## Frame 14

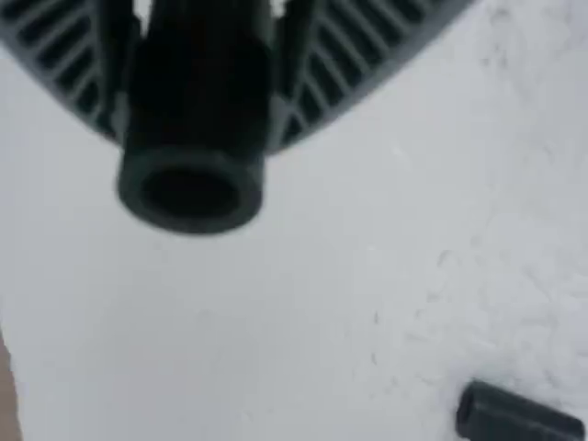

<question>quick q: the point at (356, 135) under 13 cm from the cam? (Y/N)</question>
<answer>N</answer>
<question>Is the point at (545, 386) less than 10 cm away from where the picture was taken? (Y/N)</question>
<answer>N</answer>
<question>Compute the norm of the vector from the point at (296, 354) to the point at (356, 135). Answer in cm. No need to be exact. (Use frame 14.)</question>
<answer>15</answer>
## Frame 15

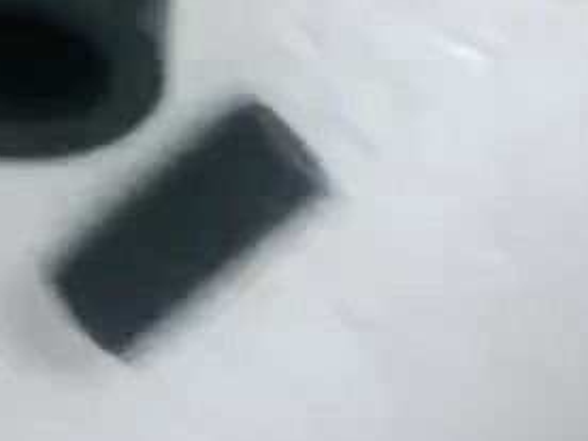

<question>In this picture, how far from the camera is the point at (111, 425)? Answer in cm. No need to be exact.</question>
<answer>26</answer>
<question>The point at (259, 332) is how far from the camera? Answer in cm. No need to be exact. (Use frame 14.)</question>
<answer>25</answer>
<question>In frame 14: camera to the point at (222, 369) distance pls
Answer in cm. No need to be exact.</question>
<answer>24</answer>
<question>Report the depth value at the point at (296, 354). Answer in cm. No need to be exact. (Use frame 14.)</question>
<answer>24</answer>
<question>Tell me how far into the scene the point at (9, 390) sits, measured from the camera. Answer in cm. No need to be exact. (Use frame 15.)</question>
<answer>26</answer>
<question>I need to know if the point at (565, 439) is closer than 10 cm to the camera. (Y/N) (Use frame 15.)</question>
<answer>N</answer>
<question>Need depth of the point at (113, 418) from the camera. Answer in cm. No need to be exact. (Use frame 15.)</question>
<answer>26</answer>
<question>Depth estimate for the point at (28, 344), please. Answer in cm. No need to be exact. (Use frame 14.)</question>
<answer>24</answer>
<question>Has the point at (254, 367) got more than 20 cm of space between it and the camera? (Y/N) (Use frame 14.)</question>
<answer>Y</answer>
